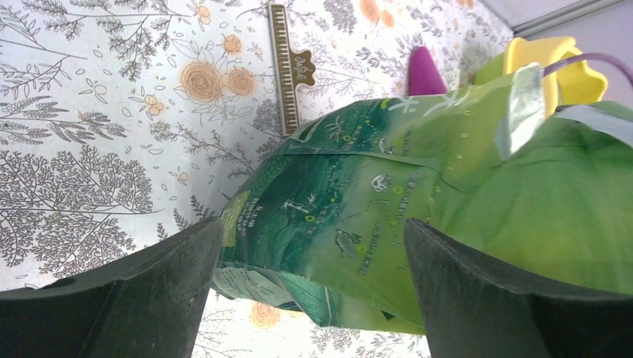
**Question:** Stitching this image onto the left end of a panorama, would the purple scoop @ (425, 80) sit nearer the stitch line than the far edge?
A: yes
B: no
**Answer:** A

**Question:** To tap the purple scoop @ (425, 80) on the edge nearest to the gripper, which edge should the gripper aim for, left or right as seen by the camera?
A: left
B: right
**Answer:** A

